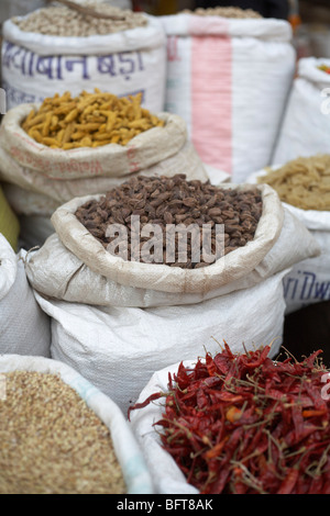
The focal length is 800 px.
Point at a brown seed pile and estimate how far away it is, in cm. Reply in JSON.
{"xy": [175, 212], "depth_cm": 165.4}
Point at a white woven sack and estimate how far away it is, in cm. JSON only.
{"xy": [161, 280], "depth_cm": 154.4}
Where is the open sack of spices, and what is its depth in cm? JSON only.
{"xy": [171, 289], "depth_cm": 156.0}
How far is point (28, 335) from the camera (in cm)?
166.2
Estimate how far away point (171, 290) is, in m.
1.562
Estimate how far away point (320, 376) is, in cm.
145.4
